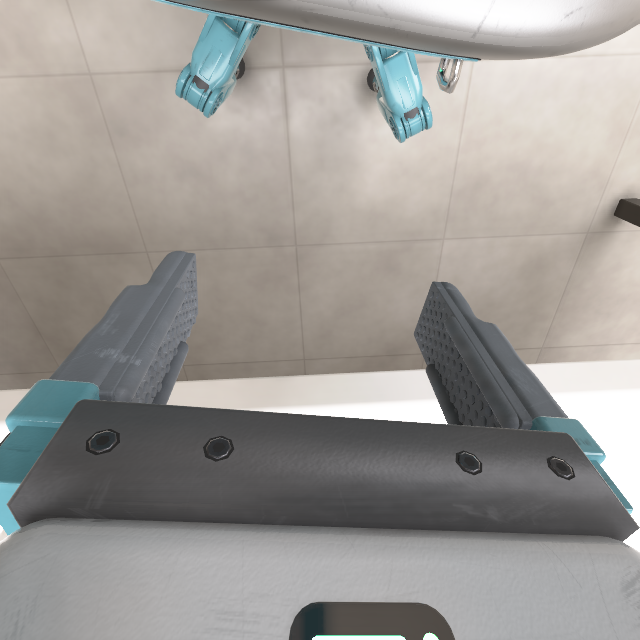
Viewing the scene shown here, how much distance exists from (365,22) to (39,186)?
0.96 m

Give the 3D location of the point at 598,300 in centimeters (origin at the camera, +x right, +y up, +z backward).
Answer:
(85.9, 6.0, -112.2)

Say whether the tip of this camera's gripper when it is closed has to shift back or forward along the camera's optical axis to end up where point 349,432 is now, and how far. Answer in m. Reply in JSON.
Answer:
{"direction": "back", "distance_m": 0.087}

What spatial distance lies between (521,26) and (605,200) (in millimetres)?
956

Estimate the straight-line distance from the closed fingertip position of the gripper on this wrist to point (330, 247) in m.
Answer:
0.86

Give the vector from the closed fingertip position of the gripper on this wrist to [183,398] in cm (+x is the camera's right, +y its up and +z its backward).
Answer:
(-11.8, -7.9, -16.8)

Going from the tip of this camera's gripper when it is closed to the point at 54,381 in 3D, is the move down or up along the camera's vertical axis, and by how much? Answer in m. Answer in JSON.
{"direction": "down", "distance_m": 0.023}

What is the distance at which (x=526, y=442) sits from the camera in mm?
70

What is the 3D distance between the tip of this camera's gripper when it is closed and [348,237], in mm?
854

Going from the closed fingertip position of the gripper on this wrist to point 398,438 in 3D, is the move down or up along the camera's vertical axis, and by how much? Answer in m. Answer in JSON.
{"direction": "down", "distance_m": 0.031}

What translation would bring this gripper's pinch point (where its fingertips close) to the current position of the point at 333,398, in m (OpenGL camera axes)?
(0.014, -0.078, -0.163)

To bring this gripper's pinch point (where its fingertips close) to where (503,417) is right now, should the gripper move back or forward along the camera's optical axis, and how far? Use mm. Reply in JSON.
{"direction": "back", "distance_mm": 61}

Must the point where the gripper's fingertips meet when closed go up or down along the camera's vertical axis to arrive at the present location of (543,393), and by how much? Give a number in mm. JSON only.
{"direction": "down", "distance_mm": 30}

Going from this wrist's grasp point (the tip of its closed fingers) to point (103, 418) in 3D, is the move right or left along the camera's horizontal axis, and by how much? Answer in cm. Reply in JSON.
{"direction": "left", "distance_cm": 3.3}

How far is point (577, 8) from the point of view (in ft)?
0.73

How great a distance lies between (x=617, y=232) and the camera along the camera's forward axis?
99.9cm

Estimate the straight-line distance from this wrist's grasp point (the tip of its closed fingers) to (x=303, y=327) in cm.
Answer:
98.4

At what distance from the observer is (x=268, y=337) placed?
1.15m

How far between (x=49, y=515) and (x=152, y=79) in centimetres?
94.6

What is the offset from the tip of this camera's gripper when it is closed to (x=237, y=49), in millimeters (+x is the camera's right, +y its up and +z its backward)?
(-122, 399, -396)
